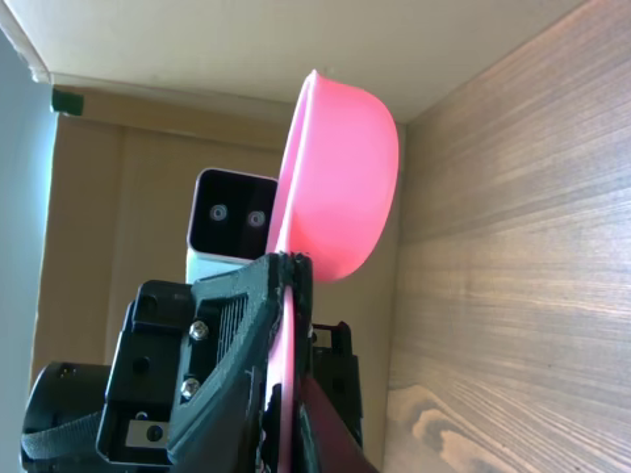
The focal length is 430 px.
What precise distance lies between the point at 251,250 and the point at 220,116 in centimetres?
74.8

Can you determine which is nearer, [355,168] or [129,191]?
[355,168]

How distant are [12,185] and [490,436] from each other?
2.230 meters

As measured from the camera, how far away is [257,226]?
0.668ft

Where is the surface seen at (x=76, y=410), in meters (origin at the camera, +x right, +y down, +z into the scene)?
(-0.122, 0.089, 0.206)

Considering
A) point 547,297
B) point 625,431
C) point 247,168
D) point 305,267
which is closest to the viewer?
point 305,267

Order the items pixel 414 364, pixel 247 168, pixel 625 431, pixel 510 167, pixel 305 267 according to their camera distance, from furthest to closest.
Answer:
1. pixel 247 168
2. pixel 414 364
3. pixel 510 167
4. pixel 625 431
5. pixel 305 267

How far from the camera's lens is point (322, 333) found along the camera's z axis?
7.70 inches

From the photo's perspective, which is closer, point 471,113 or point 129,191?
point 471,113

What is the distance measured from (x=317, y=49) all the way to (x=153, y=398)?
64.3 centimetres

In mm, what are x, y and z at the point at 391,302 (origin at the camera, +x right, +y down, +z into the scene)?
(164, 147, 960)

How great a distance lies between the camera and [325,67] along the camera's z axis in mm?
744

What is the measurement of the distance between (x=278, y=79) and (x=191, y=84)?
17.8 centimetres

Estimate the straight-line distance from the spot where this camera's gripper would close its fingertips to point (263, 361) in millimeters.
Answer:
17

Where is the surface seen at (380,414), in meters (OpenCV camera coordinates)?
(0.139, 0.388, 0.942)

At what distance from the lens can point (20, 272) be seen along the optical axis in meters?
1.934

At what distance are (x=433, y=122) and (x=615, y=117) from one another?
0.405 metres

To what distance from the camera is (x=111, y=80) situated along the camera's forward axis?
0.820 m

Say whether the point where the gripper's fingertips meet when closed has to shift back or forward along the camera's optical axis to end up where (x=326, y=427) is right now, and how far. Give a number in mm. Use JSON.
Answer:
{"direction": "back", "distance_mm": 27}

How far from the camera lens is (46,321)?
80.9 centimetres

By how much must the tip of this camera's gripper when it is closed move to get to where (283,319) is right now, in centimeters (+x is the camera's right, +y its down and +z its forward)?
(0.1, -1.5, 0.7)

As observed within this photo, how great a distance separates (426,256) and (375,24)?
433 mm

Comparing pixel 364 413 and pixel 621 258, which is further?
pixel 364 413

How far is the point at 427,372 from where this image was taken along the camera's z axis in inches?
31.52

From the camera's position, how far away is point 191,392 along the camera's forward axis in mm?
138

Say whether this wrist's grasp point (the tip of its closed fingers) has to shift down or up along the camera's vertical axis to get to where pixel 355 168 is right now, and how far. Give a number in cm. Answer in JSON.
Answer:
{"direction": "up", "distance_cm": 5.4}

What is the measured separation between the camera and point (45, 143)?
6.476ft
